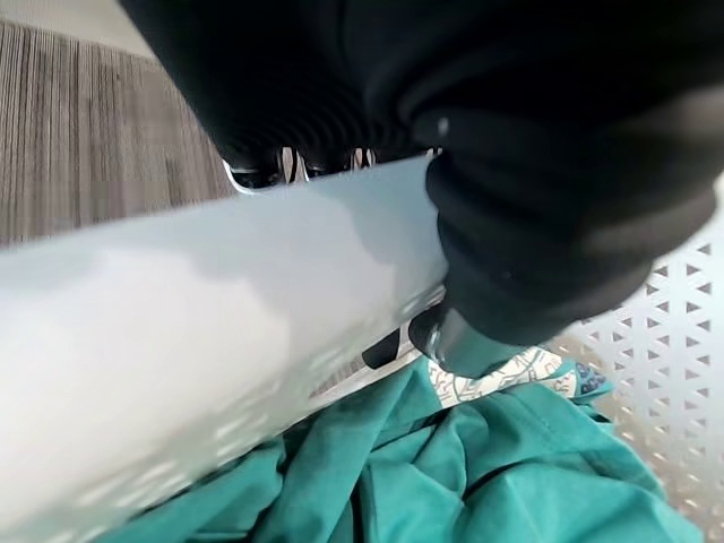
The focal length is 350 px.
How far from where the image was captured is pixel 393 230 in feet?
0.243

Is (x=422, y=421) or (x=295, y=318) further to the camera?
(x=422, y=421)

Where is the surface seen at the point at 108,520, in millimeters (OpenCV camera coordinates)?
(-62, 54, 83)

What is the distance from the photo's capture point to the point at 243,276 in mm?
61

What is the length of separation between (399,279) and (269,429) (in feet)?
0.197

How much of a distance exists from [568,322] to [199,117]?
9.1 cm

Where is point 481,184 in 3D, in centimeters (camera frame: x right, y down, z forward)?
(2.0, -1.9, 6.2)

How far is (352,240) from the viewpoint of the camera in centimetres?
7.0

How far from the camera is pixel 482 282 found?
0.076 meters

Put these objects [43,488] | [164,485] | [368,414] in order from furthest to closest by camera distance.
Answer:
[368,414]
[164,485]
[43,488]

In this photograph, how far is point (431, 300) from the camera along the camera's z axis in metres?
0.090

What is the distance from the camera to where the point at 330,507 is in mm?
111

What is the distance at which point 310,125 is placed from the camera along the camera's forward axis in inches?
2.99

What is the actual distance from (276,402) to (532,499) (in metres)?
0.108

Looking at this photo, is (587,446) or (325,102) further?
(587,446)

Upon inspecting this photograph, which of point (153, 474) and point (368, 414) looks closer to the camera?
point (153, 474)

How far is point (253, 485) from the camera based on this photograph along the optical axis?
4.21 inches

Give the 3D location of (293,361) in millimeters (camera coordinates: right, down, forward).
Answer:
(-15, 14, 70)

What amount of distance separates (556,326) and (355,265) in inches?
1.88

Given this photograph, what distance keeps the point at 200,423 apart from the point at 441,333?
63 millimetres

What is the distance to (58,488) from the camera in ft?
0.173

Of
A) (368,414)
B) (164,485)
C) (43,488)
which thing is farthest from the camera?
(368,414)

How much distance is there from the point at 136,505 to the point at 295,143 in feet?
0.290
